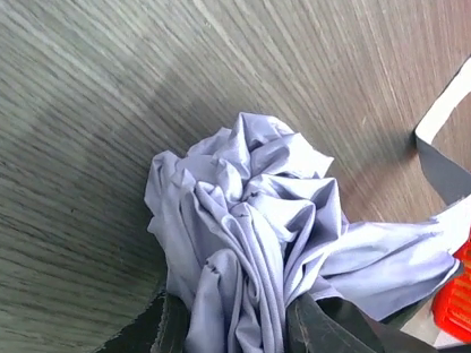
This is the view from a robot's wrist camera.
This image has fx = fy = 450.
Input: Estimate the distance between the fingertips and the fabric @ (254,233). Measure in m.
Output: 0.040 metres.
